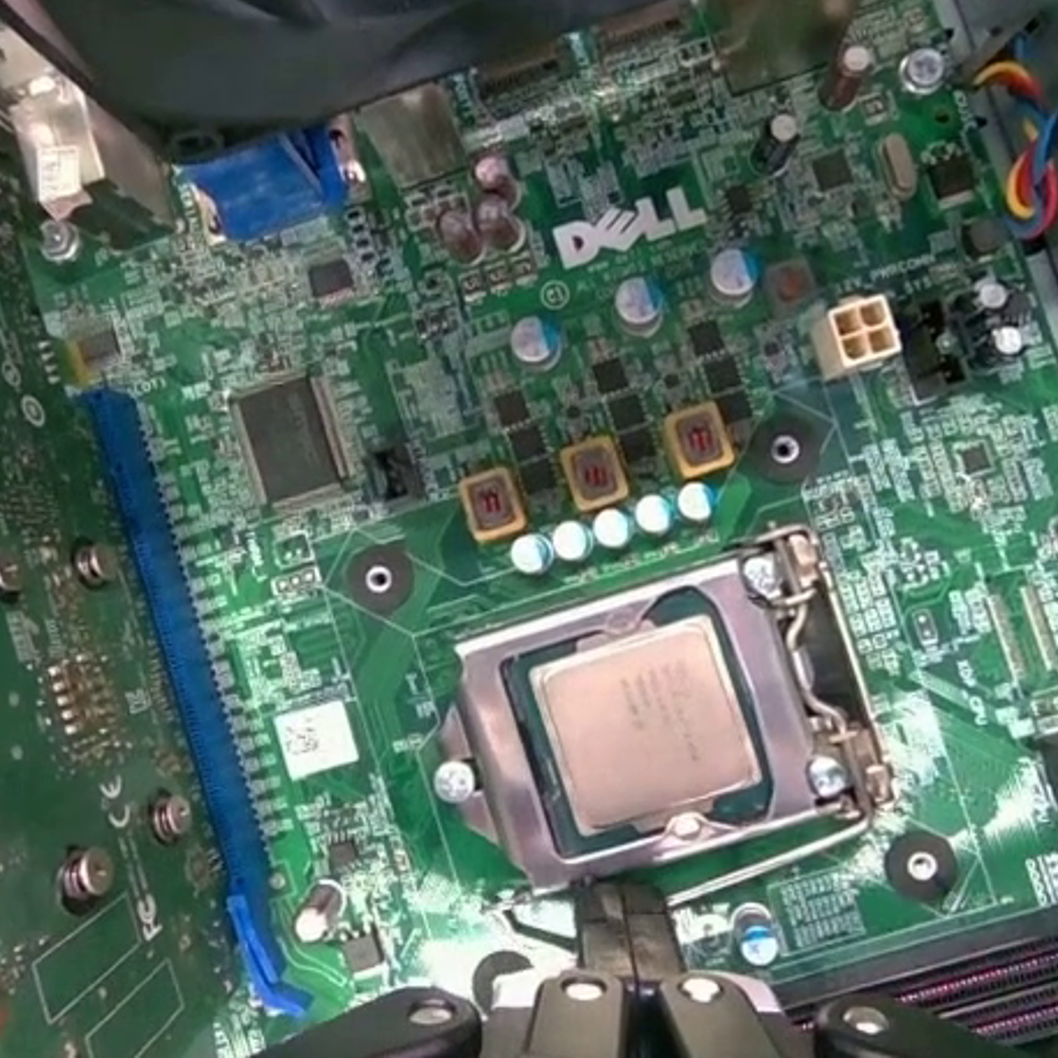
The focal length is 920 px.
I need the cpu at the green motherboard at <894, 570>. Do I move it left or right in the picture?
Right.

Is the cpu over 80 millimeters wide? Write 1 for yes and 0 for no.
0

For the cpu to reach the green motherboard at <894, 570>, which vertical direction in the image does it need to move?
Up.

